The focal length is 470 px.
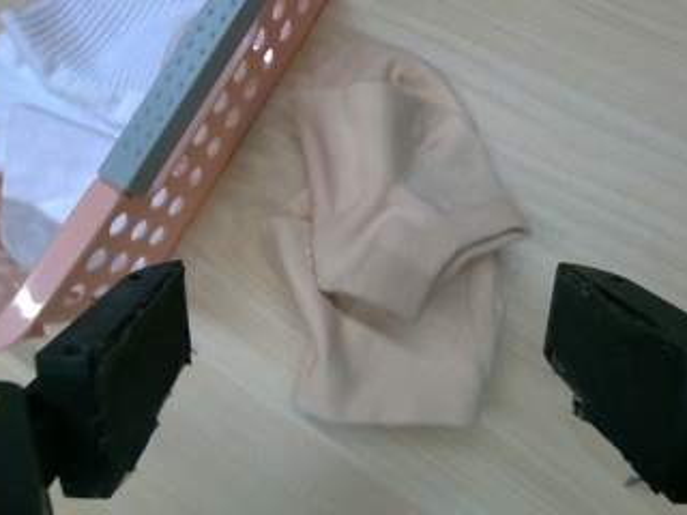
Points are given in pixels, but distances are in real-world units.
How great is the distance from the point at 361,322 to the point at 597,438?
0.345 feet

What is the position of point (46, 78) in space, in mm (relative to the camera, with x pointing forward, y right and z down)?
(205, -135, -82)

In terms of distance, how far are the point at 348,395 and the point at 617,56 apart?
0.624ft

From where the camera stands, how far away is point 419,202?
191mm

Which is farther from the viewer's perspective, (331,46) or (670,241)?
(331,46)

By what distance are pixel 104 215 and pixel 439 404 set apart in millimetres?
147

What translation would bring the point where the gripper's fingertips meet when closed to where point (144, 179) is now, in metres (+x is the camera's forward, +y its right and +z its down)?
(0.029, -0.066, -0.031)

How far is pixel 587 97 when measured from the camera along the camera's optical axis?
20.8 cm

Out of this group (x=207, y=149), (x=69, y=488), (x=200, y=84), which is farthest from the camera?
(x=207, y=149)

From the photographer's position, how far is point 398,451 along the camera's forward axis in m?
0.197

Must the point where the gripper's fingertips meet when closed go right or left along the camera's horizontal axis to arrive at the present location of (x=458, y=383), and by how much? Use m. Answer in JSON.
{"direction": "right", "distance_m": 0.043}

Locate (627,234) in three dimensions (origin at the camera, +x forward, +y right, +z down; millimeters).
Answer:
(199, 119, -9)

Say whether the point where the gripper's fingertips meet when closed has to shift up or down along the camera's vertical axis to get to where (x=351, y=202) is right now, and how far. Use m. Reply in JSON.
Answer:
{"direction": "up", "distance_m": 0.029}

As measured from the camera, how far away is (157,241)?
194mm

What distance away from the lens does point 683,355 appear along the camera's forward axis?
0.063 m

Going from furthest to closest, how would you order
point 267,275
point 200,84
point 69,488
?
1. point 267,275
2. point 200,84
3. point 69,488

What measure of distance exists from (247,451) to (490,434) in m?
0.104

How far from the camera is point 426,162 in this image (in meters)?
0.207

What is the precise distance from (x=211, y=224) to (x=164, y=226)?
0.092 ft

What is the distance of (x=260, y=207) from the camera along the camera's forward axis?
0.706 feet

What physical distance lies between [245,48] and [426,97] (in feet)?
0.274

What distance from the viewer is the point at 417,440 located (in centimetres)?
19.7

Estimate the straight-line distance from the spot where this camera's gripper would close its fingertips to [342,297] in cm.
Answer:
9.2

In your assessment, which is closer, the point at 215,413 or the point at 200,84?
the point at 200,84

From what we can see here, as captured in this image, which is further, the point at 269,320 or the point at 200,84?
the point at 269,320

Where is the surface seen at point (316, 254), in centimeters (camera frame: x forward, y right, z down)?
(19.5, -1.1, -0.1)

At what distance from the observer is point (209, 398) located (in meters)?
0.208
